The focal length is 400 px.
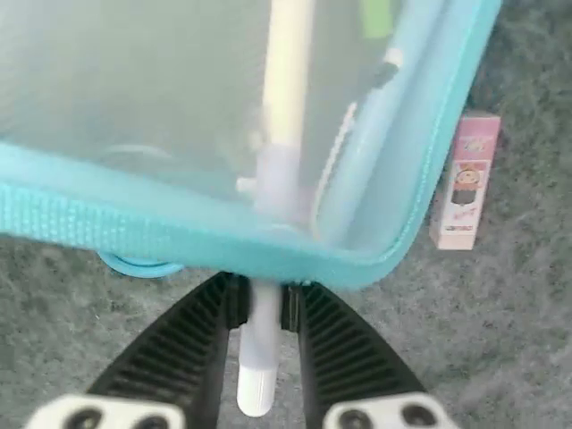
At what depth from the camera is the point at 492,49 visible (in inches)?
6.81

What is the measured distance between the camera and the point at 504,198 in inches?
7.65

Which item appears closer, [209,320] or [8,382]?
[209,320]

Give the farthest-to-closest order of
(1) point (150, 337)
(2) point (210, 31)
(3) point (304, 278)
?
(2) point (210, 31) → (3) point (304, 278) → (1) point (150, 337)

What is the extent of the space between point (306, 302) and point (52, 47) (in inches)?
5.46

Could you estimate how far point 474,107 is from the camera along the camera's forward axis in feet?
0.592

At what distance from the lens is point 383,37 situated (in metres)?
0.162

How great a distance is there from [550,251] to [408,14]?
136 millimetres

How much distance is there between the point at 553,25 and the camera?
0.170m

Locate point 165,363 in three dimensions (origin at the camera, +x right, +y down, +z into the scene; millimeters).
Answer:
(-28, 32, 87)

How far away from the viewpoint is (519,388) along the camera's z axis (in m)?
0.233

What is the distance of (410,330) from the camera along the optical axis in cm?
21.9

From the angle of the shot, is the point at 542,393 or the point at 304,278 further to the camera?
the point at 542,393

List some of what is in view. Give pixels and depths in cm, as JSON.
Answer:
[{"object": "white pen", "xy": [258, 357], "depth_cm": 13.5}, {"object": "pink eraser", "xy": [465, 192], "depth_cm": 17.7}]

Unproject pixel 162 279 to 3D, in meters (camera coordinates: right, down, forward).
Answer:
(-0.068, 0.033, 0.207)

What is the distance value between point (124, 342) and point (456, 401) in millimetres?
192

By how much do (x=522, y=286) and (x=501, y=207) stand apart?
0.047 meters

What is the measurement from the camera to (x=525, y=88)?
0.584ft
